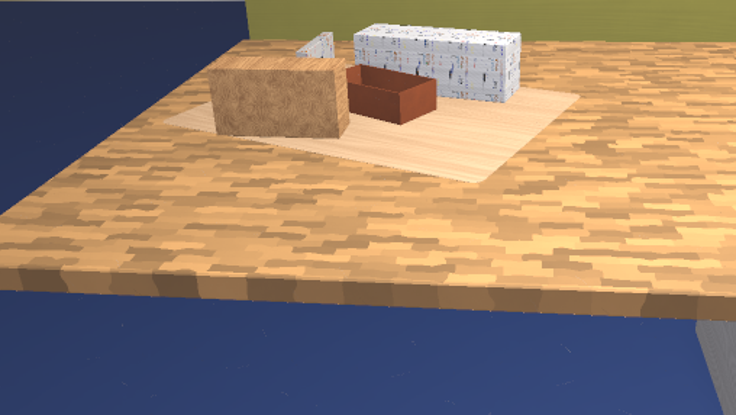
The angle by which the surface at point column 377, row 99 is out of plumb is 0 degrees.
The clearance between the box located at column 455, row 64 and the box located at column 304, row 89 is 16cm.
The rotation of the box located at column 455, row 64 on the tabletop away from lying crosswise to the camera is 26 degrees.
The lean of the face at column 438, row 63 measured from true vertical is 0 degrees.
